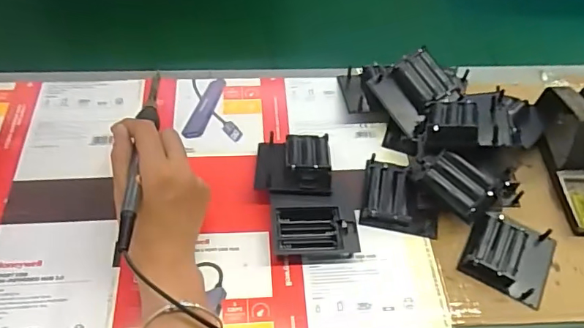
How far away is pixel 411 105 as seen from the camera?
53.6cm

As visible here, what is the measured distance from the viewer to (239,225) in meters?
0.48

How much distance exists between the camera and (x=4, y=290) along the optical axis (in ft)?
1.41

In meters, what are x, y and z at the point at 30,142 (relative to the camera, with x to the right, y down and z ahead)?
(-0.279, -0.023, 0.520)

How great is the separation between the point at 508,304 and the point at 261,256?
0.23 metres

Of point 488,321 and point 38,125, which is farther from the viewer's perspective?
point 38,125

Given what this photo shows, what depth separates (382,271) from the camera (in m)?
0.46

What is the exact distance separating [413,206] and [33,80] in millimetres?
455

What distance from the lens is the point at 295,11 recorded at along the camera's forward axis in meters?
0.81

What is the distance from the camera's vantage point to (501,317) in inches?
17.52

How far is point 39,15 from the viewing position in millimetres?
817

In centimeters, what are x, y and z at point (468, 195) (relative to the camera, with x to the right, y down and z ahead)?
(16.8, 3.0, 46.4)

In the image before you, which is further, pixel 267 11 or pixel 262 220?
pixel 267 11

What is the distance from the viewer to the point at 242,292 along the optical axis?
0.44m

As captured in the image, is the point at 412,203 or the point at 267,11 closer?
the point at 412,203

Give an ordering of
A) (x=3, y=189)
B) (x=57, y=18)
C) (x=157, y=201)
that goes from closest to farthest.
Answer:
(x=157, y=201), (x=3, y=189), (x=57, y=18)

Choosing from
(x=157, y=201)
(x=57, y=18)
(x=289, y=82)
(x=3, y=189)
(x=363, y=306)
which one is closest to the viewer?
(x=157, y=201)

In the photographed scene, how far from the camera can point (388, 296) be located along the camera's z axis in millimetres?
444

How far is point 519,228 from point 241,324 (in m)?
0.28

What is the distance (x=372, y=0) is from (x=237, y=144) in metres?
0.41

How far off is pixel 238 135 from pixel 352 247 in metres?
0.18

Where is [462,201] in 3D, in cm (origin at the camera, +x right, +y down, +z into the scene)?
(16.1, 3.6, 46.1)

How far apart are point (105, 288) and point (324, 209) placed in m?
0.21
